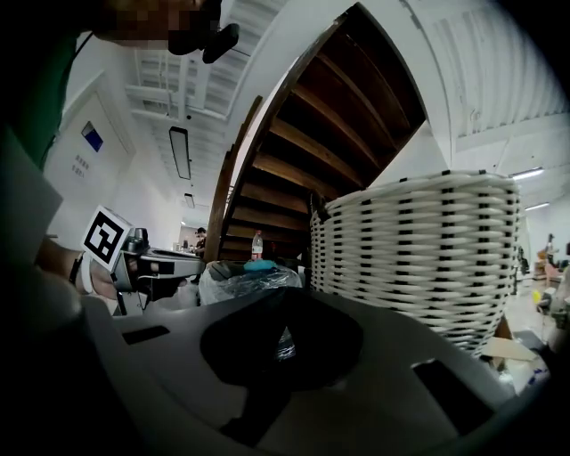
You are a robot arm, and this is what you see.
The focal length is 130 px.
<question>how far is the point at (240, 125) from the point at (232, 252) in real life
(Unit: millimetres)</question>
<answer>1512</answer>
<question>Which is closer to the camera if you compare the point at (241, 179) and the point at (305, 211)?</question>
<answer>point at (241, 179)</answer>
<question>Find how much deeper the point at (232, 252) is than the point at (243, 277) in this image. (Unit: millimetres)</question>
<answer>1103</answer>
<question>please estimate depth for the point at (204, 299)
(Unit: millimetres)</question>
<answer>707</answer>
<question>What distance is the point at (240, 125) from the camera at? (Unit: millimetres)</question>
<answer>1157</answer>
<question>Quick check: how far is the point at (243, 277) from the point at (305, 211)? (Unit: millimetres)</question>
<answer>1046</answer>
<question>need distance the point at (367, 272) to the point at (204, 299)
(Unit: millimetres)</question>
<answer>933</answer>
